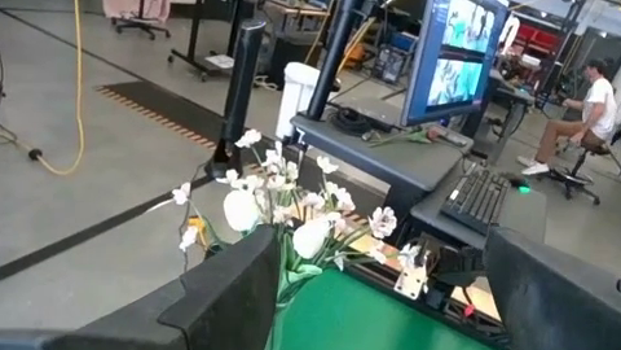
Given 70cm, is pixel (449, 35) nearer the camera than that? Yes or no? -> No
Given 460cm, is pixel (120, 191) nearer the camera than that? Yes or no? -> Yes
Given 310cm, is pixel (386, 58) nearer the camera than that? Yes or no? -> No
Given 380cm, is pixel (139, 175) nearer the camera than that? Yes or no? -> Yes
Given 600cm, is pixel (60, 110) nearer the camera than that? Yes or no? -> Yes
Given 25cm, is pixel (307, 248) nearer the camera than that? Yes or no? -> No
